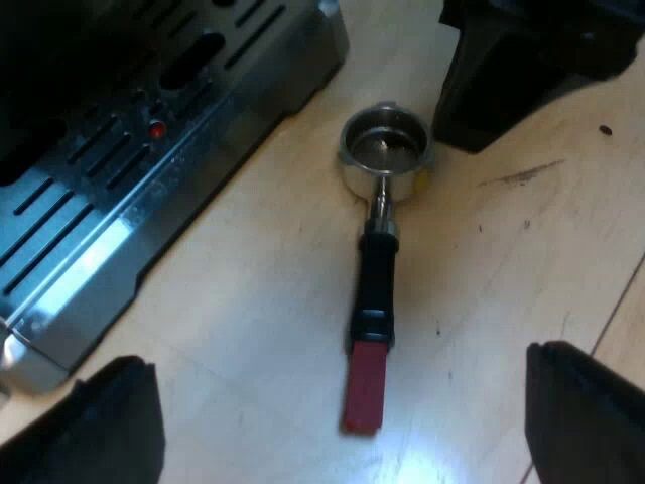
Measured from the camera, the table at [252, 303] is 0.385 m away.
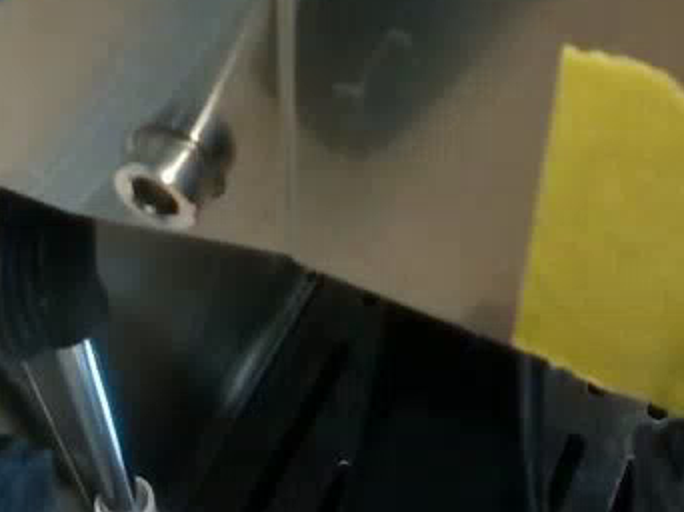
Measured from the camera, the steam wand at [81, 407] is 0.204 m away.
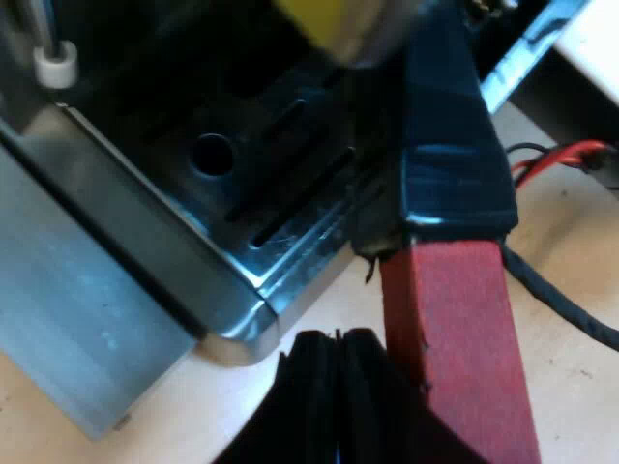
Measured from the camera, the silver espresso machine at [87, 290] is 0.229 m away.
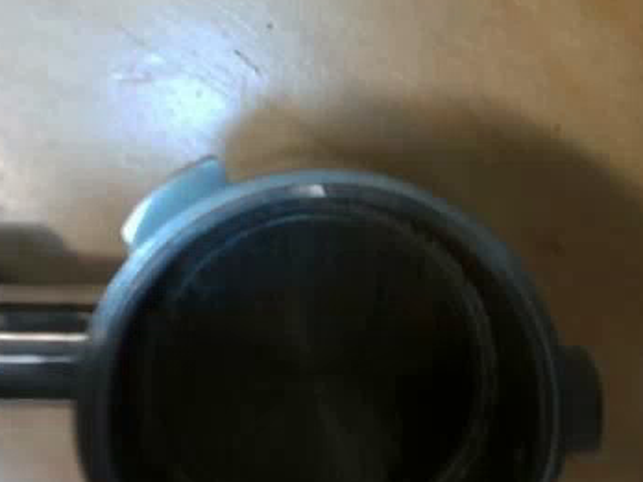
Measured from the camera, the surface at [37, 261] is 0.171 m away.
